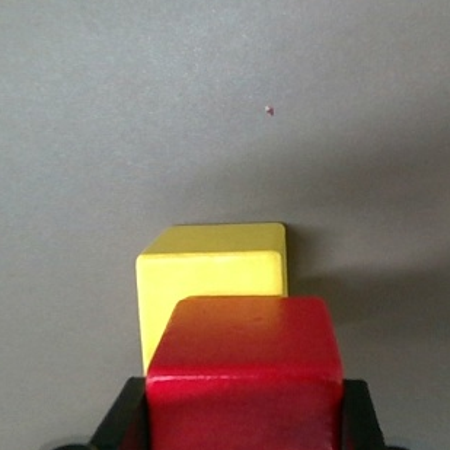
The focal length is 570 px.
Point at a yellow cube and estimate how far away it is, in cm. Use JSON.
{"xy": [226, 258], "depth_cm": 18.9}
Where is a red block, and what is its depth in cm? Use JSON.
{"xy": [245, 367], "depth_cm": 14.3}
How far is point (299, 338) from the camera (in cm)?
15.8
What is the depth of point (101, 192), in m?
0.234
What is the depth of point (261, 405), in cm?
14.2
